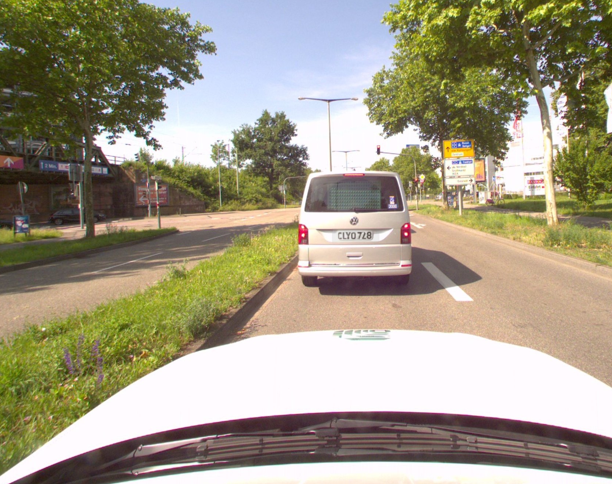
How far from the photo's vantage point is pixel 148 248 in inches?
579

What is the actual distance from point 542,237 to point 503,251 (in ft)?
3.49

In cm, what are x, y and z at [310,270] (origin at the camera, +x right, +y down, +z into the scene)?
(10, 41, 559)

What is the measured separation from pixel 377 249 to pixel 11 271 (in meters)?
10.6

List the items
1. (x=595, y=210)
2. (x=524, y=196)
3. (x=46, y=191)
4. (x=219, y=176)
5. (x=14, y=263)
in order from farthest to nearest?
(x=219, y=176) > (x=46, y=191) > (x=524, y=196) > (x=595, y=210) > (x=14, y=263)

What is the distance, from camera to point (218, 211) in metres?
52.4

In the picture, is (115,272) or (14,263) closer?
(115,272)

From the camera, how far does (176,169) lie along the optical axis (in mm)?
53747

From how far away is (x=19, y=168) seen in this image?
35.3 m

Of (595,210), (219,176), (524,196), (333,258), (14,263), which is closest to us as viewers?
(333,258)

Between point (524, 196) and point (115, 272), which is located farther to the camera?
point (524, 196)

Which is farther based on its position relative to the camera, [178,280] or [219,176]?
[219,176]

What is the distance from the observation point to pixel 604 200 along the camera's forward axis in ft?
81.1

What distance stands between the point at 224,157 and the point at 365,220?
62522 mm

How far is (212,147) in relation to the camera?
208 ft

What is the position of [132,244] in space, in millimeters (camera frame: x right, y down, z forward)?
(-7115, -23, 16327)

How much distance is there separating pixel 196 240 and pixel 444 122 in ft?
70.5

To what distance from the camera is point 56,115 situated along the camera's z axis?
55.4 ft

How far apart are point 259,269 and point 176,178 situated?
50.1 meters

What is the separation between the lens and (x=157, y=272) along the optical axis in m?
8.88

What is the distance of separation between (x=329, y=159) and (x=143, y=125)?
15.1 meters

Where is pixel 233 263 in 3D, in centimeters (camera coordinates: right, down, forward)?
(-130, 37, 711)

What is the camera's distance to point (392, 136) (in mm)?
25084
